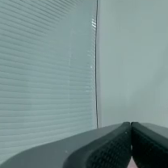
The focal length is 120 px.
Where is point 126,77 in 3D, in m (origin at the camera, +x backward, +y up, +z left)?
(-0.875, 0.041, -0.311)

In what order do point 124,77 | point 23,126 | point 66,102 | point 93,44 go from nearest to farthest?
point 23,126 → point 66,102 → point 93,44 → point 124,77

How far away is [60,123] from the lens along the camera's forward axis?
0.583m

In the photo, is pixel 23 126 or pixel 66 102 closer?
pixel 23 126

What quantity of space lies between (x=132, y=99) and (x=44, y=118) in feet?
1.893

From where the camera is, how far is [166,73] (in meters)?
0.632

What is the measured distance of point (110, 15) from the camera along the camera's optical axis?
0.827 meters

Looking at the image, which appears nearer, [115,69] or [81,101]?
[81,101]

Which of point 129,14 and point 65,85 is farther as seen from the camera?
point 129,14

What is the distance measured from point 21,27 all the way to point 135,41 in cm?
74.1

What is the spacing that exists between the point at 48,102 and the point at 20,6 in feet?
1.431

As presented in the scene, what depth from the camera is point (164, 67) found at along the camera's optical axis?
64.5 centimetres

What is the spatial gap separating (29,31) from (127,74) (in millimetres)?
683

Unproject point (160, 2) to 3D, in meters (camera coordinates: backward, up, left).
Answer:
(-0.662, 0.625, -0.540)

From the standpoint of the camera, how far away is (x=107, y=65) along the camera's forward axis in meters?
0.772

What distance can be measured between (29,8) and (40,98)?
1.304 ft

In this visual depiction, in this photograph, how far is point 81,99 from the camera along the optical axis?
663 millimetres

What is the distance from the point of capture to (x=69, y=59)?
63.4 cm

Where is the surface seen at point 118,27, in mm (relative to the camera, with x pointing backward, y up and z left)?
(-881, 457, -255)

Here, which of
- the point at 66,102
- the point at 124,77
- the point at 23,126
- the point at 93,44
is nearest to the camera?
the point at 23,126

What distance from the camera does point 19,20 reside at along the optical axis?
48.6cm

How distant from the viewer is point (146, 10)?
75.7cm

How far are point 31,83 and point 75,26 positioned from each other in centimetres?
38.3
